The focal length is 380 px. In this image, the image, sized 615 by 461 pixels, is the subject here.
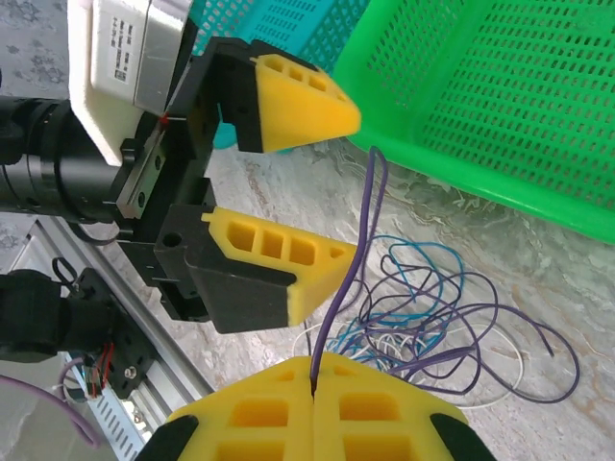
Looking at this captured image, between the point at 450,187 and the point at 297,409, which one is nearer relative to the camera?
the point at 297,409

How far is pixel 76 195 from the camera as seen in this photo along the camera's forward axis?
0.160 metres

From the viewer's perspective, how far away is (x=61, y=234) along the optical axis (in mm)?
601

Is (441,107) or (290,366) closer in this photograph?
(290,366)

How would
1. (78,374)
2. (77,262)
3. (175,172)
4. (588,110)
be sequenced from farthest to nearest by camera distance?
(77,262), (78,374), (588,110), (175,172)

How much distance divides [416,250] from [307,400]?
26.8cm

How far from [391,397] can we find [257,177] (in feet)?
1.245

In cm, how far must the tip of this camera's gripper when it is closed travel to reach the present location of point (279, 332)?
27.8

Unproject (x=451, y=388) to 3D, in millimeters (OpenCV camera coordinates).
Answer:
(107, 118, 280)

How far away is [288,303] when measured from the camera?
0.133 meters

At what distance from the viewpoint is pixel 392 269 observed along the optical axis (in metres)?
0.325

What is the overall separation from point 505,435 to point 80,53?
317 millimetres

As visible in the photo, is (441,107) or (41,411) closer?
(441,107)

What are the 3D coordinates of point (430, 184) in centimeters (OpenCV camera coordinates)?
(10.7, -4.1, 32.9)

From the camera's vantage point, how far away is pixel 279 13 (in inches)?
18.95

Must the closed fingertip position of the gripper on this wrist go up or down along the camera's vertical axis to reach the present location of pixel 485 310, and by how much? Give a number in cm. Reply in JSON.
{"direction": "down", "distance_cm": 2.5}

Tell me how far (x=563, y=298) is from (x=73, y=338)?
1.561 feet

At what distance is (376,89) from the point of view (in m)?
0.304

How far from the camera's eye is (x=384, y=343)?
1.023 ft

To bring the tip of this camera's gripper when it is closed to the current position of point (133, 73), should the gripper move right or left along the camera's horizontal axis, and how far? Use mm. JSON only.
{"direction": "left", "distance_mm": 56}

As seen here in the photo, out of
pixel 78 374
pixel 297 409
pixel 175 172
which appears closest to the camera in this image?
pixel 297 409

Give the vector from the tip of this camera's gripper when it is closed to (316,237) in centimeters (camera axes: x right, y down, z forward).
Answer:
(0.2, -3.3, 4.8)

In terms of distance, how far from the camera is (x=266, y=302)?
0.134 meters

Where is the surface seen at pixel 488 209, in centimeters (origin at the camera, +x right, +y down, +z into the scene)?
(14.5, -1.7, 30.1)

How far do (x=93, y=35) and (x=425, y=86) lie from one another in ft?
0.982

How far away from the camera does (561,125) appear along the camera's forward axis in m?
0.289

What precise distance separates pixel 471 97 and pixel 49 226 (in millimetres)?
663
